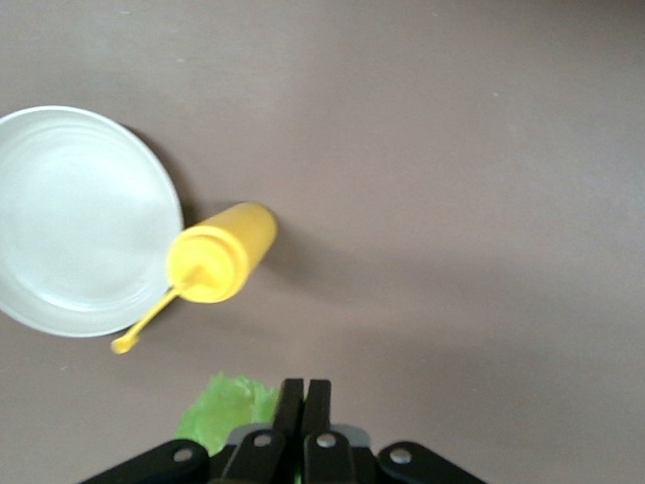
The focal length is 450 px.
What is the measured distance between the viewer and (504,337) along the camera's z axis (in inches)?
16.03

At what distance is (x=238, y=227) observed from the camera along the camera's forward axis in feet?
0.980

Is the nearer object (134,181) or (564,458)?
(134,181)

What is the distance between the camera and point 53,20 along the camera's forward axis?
38.3cm

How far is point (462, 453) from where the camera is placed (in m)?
0.432

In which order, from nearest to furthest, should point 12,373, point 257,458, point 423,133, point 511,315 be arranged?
point 257,458 → point 423,133 → point 511,315 → point 12,373

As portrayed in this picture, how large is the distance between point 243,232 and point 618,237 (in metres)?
0.324

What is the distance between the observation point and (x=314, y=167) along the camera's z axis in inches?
15.29

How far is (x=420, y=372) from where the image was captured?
1.370ft

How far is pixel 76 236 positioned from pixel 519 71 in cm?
40.7

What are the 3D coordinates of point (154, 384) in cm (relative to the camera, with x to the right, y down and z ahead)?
(-16.2, 13.8, 44.2)

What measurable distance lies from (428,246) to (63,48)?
353 millimetres

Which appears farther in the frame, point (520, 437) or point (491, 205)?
point (520, 437)

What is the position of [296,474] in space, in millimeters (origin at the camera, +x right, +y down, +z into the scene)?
(-8, 67, 130)

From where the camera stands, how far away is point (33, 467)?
46.9 cm

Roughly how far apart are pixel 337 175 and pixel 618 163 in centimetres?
24.1

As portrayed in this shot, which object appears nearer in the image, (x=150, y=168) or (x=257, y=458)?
(x=257, y=458)

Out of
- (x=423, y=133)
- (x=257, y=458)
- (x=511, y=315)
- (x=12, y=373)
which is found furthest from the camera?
(x=12, y=373)

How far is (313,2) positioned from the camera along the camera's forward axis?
0.366 metres

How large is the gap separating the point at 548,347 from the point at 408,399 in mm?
138

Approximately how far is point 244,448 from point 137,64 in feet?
1.195

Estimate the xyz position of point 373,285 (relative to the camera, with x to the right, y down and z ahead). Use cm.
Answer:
(4.6, 3.9, 40.3)

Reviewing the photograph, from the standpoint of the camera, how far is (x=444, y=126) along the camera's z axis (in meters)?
0.376
